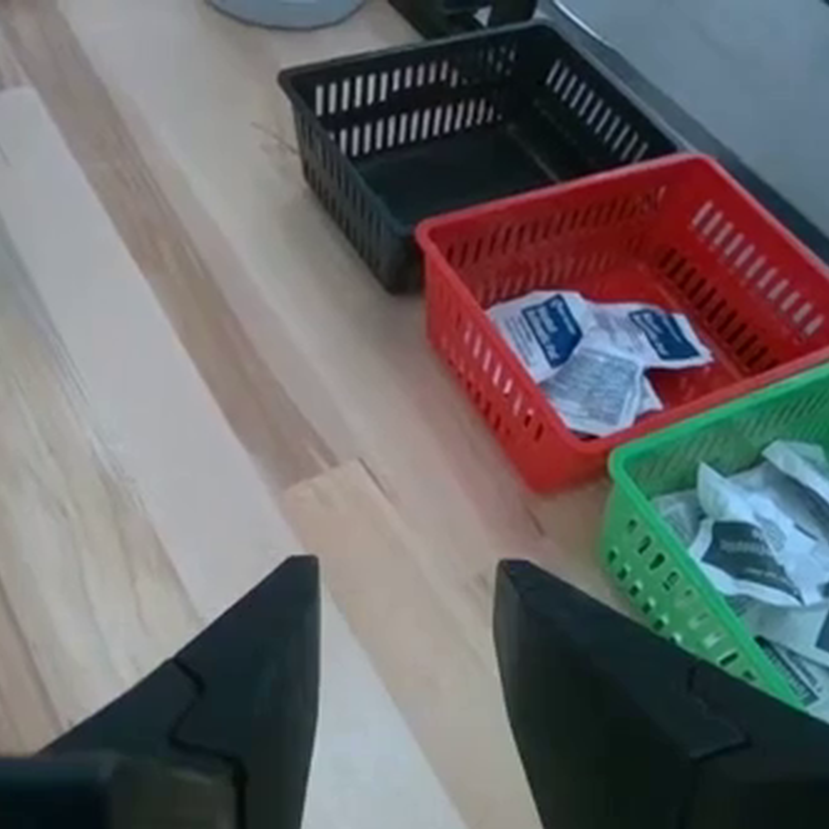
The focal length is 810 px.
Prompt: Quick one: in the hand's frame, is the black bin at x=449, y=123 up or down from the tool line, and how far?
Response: 2.6 inches up

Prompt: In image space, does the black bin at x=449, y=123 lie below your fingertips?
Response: no

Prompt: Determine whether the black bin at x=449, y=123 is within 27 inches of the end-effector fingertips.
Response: yes

